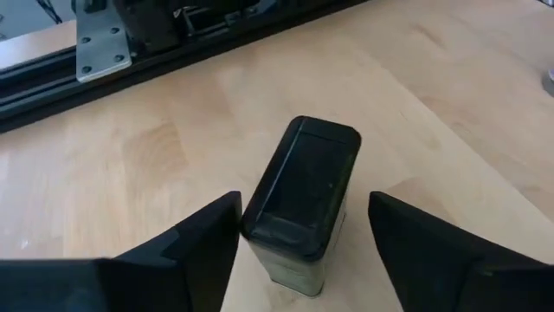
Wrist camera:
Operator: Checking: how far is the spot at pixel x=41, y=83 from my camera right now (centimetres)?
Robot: 26.8cm
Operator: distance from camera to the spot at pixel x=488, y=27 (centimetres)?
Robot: 26.4cm
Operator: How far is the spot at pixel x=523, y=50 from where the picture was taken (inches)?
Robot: 9.5in
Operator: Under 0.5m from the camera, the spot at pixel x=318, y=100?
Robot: yep
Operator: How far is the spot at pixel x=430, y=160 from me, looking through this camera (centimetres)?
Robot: 19.1cm
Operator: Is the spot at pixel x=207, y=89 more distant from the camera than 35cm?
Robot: nope
